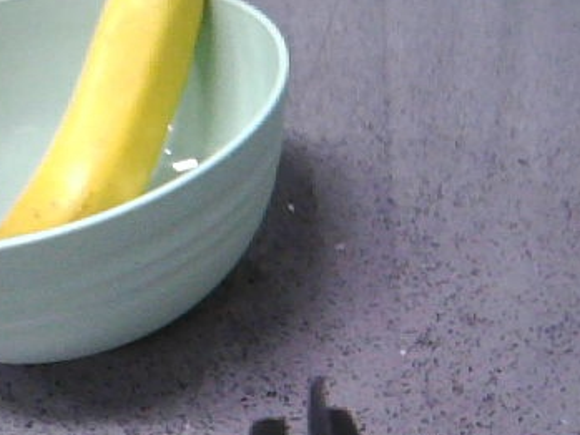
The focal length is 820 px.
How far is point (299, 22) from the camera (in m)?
0.566
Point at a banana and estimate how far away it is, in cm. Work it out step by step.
Location: (100, 161)
Edge pixels: (79, 81), (167, 125)
Size in the image = √((167 - 79)² + (125 - 81)²) = 98 px
Real size ≈ 4.0 cm
Distance = focal length × real size / size in the image = 820 × 4.0 / 98 = 33.5 cm
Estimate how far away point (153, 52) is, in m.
0.341
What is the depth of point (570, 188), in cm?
38.8
